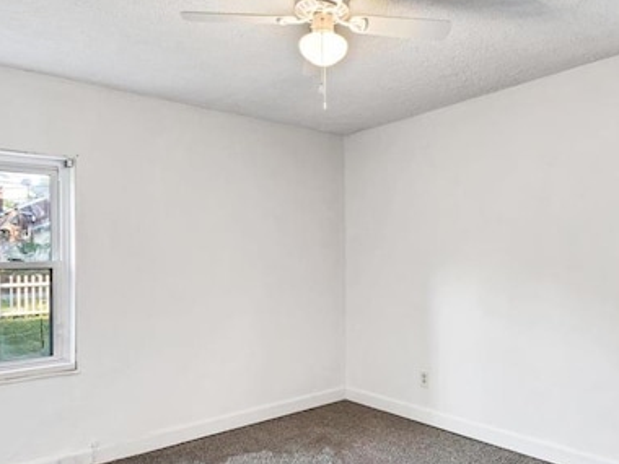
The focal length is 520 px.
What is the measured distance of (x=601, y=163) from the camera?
8.92ft

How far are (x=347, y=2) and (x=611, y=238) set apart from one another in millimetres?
1868

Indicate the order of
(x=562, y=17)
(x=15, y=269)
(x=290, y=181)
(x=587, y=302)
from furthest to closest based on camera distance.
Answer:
(x=290, y=181), (x=15, y=269), (x=587, y=302), (x=562, y=17)

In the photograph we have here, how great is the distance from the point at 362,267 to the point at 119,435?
2.14 meters

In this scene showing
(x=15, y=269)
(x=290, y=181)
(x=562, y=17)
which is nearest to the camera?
(x=562, y=17)

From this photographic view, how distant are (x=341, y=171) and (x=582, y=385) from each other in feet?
8.71

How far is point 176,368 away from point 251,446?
0.74m

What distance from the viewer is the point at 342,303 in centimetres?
455

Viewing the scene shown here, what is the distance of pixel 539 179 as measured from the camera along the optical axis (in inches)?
120

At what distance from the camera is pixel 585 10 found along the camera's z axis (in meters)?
2.20

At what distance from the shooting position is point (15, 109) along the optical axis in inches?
127

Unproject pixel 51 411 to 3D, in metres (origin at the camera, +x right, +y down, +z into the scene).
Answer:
(-1.48, 1.05, 3.24)

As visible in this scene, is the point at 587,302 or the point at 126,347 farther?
the point at 126,347

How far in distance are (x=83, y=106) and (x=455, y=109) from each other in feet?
7.87

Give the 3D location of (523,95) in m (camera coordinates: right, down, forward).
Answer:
(1.36, -0.87, 3.15)

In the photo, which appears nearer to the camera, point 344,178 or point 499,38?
point 499,38

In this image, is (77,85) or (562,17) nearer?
(562,17)

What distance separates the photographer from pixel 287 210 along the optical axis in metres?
4.26

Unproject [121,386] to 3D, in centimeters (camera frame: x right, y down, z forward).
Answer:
(-117, 99, 348)

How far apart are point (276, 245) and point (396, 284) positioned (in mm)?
1008

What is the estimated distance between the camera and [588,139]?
2.79m

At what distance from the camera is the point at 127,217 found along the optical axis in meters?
3.56

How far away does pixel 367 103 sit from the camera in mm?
3638
